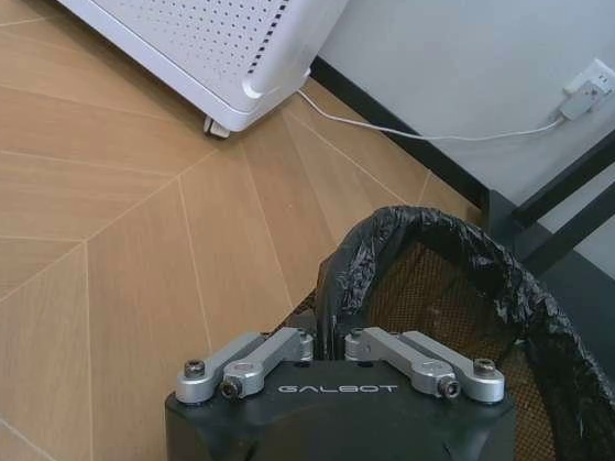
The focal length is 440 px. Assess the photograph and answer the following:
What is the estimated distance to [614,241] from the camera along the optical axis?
1.105 m

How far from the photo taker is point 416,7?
3.274 feet

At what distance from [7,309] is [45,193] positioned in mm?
172

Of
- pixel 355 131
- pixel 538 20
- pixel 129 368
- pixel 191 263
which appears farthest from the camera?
pixel 355 131

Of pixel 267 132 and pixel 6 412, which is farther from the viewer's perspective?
pixel 267 132

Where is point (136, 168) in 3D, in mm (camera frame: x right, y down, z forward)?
(-262, -95, 661)

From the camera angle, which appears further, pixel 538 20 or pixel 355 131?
pixel 355 131

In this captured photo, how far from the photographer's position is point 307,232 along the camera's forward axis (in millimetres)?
771

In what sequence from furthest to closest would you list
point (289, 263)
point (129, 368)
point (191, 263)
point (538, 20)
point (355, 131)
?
1. point (355, 131)
2. point (538, 20)
3. point (289, 263)
4. point (191, 263)
5. point (129, 368)

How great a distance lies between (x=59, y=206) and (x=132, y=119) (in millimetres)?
231

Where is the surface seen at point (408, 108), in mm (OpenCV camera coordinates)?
(263, -318, 1124)

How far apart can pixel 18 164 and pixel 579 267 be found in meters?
1.169

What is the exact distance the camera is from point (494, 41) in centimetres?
97.5

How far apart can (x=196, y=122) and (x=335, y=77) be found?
1.607ft

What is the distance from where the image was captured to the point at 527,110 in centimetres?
102.4

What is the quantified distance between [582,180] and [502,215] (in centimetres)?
17.7

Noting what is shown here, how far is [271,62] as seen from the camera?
26.29 inches

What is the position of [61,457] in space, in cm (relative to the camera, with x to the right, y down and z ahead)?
(-22.7, 20.9, 39.7)

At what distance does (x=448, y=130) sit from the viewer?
111.7cm

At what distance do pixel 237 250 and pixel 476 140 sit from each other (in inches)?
29.19

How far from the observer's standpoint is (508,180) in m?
1.125

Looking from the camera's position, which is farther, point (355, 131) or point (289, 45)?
point (355, 131)

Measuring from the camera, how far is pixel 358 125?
1.136 m
